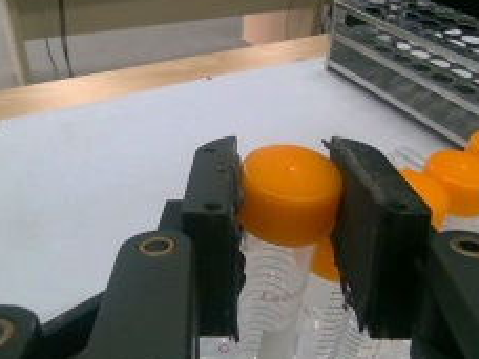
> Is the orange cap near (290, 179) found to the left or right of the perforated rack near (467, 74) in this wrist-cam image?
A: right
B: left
B
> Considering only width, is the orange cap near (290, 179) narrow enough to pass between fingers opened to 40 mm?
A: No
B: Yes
B
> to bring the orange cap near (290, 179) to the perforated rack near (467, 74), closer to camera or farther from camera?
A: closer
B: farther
B
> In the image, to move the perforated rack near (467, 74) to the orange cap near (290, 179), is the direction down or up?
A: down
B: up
A
